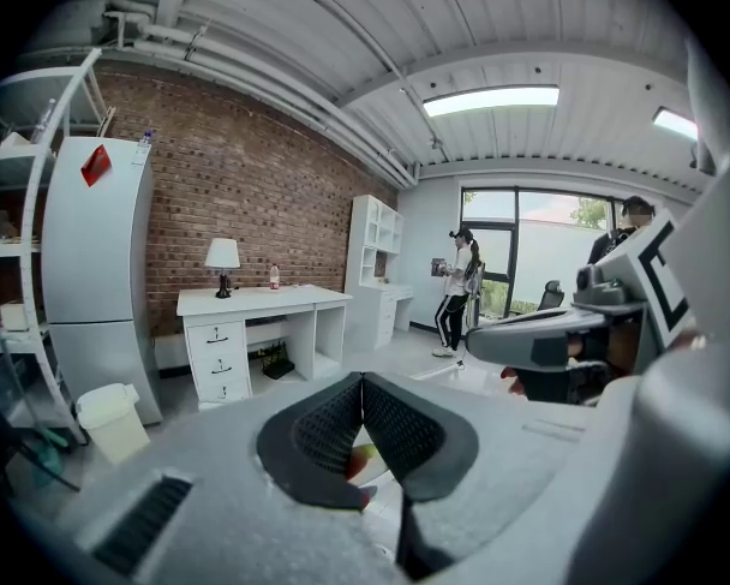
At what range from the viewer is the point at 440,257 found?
279.1 centimetres

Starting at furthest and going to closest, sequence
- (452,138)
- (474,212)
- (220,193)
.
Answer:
(474,212)
(452,138)
(220,193)

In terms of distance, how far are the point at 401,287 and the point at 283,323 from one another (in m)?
1.601

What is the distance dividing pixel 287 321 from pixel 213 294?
27.63 inches

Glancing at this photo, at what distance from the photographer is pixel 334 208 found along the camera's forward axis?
6.842 ft

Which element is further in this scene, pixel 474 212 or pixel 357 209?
pixel 474 212

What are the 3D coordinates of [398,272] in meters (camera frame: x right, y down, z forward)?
(0.592, -0.365, 3.205)

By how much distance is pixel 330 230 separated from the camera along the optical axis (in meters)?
2.112

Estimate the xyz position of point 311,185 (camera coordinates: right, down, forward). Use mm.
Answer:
(-589, -1178, 1773)

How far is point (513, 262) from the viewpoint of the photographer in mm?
2392

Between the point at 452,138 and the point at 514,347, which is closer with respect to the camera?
the point at 514,347

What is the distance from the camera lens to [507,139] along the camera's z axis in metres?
1.563

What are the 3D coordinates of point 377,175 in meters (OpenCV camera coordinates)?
(0.210, -1.884, 2.616)

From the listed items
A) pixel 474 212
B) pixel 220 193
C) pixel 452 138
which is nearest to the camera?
pixel 220 193

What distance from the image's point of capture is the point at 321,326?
1.738 metres

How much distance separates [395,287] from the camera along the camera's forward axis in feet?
8.038

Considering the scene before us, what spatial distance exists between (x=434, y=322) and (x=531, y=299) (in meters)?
1.625

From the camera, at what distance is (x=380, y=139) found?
2108mm

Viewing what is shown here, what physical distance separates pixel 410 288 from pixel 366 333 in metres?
0.955

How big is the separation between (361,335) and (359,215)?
152.6 cm

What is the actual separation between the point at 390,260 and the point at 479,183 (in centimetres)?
200.3

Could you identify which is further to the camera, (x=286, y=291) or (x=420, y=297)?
(x=420, y=297)

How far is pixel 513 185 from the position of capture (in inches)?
84.82
